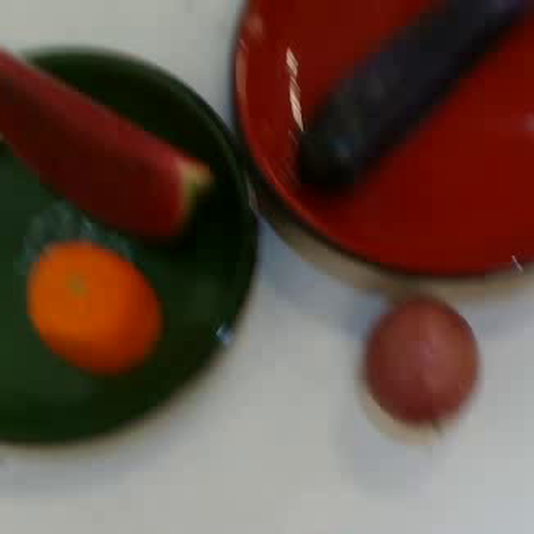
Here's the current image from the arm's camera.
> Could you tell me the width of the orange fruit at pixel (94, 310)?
Around 7.1 cm
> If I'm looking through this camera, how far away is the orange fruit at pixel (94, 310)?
Around 49.9 cm
